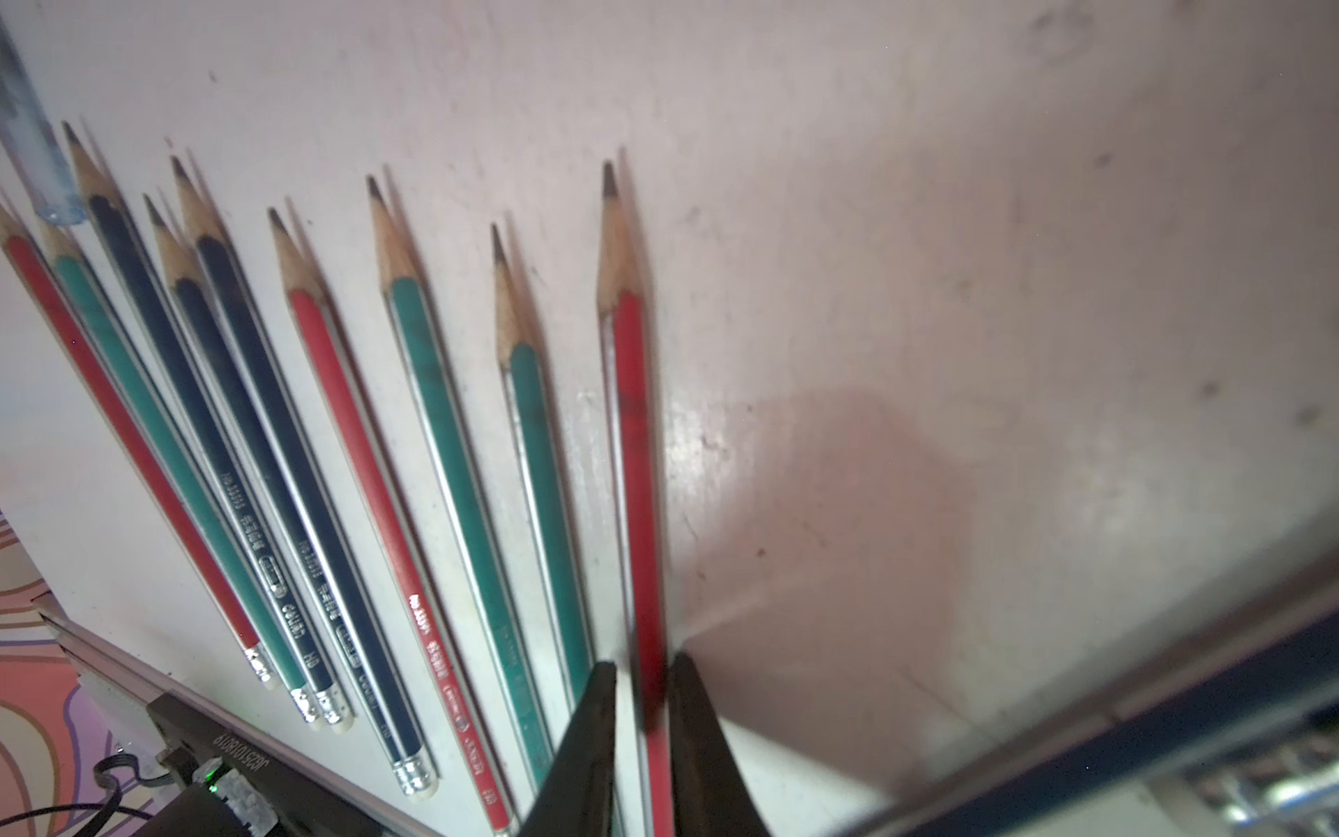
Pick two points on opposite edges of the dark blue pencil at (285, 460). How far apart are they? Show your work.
Actual size ≈ 18.1 cm
Opposite edges: (178, 186), (416, 794)
Apparent size = √((416 − 178)² + (794 − 186)²) = 653 px
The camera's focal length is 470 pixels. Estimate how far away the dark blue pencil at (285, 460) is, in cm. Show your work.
Depth = focal length × actual size ÷ apparent size = 470 × 18.1 ÷ 653 = 13.0 cm
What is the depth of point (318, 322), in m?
0.101
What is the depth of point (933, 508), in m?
0.065
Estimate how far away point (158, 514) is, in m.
0.191
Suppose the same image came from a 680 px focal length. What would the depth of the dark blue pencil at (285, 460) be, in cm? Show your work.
Depth = focal length × actual size ÷ apparent size = 680 × 18.1 ÷ 653 = 18.8 cm
